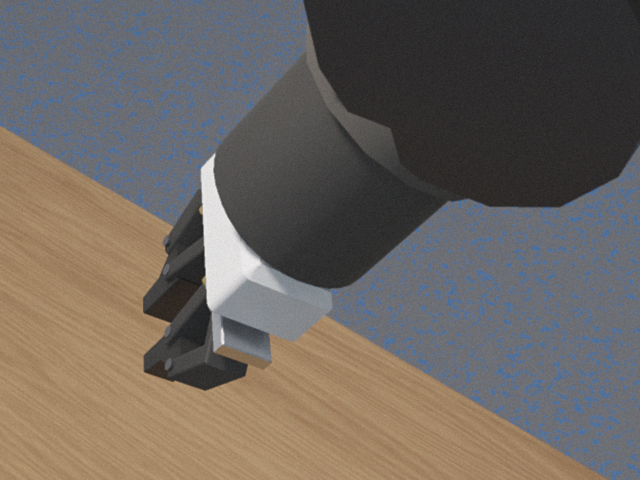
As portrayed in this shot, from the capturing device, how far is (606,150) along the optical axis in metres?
0.342

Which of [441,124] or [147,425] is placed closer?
[441,124]

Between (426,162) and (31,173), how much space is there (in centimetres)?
70.9

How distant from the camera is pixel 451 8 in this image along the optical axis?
340 millimetres

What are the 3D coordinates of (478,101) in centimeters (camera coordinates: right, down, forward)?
(4.4, -3.8, 35.6)

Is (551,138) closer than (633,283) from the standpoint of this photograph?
Yes

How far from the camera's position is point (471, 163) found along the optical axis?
37.2cm

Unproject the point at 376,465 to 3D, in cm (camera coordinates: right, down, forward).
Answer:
(3.7, 14.6, 82.9)

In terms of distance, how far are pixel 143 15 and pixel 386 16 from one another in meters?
2.303

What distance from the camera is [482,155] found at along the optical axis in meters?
0.368

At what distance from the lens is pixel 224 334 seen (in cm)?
44.3

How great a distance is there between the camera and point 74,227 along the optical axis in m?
0.993

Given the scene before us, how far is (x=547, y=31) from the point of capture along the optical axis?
328 millimetres

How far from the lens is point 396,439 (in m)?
0.844

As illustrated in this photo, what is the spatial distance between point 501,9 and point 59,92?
2165mm

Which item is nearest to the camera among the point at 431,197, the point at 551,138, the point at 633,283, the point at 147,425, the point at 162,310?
the point at 551,138

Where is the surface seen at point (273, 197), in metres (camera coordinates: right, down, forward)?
(-0.015, -0.014, 0.416)

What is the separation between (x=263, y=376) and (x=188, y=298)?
386mm

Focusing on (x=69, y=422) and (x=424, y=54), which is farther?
(x=69, y=422)

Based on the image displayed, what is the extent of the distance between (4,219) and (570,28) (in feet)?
2.445

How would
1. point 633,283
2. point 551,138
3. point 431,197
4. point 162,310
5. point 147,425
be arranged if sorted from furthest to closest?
point 633,283, point 147,425, point 162,310, point 431,197, point 551,138

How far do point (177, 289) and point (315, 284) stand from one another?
8.5 centimetres

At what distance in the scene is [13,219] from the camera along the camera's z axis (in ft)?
3.281
